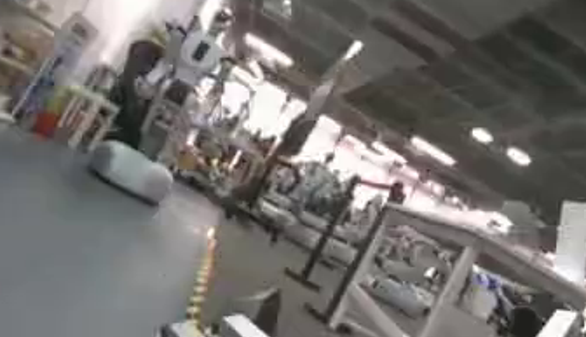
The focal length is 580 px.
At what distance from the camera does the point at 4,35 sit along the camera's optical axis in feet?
12.814

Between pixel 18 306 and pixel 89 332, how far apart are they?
201 millimetres

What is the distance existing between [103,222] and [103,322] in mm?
1512

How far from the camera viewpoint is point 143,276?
8.476 ft

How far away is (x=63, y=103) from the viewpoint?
525.4 cm

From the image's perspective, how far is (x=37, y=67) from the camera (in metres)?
4.486

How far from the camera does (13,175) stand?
3150 millimetres

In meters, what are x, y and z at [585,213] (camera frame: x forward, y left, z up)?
(1.991, -1.067, -0.166)

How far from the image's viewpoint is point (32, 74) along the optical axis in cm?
444.4

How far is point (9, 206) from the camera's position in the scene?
251.6 centimetres

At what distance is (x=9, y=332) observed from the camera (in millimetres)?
1397

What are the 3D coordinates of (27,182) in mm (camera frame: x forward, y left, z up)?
(3194, 1367, -72)

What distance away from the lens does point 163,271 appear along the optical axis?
2891 millimetres

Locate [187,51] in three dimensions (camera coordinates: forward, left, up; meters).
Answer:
(4.852, 0.840, 0.952)

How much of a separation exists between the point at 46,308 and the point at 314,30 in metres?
6.754
